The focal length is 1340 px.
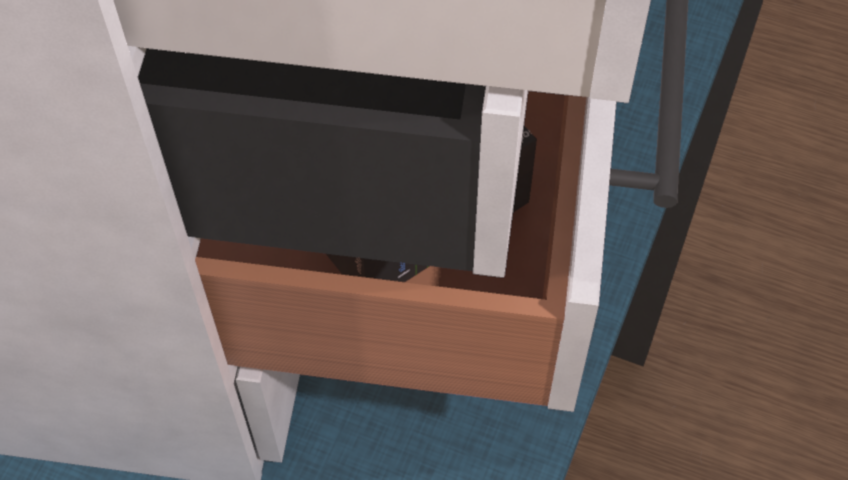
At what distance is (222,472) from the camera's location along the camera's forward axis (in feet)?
2.388

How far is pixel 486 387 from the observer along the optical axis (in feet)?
2.031

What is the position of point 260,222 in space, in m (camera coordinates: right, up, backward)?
(-0.063, 0.007, -0.515)

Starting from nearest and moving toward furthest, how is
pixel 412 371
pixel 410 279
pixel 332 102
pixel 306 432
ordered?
pixel 332 102 → pixel 412 371 → pixel 410 279 → pixel 306 432

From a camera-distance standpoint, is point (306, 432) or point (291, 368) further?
point (306, 432)

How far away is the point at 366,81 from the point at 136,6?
0.170 metres

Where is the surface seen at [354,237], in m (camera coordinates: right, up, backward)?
(-0.027, 0.001, -0.515)

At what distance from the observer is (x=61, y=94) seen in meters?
0.431

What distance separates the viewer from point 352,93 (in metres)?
0.565

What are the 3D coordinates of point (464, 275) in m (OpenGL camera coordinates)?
(0.020, -0.017, -0.659)

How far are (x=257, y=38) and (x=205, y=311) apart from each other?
18.1cm

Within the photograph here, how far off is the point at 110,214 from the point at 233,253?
0.173 meters

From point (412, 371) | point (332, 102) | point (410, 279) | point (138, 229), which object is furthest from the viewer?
point (410, 279)

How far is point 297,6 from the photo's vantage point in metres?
0.399

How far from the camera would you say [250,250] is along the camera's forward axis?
0.667 metres

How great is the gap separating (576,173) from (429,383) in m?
0.122

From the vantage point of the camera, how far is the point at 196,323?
1.860ft

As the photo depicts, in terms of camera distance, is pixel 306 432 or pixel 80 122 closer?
pixel 80 122

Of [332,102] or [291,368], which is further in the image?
[291,368]

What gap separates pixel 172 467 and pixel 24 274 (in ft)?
0.707

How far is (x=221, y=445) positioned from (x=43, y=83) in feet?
1.010

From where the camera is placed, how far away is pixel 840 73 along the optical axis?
1954 millimetres

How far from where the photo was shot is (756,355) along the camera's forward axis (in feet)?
5.670
